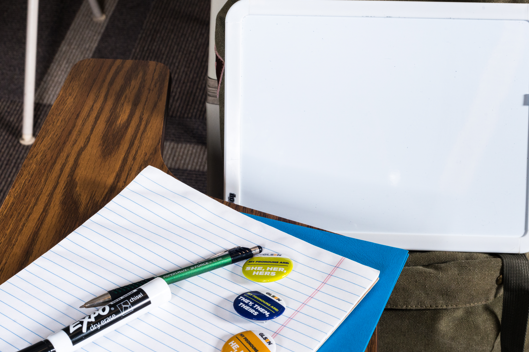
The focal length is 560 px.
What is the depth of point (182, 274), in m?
0.465
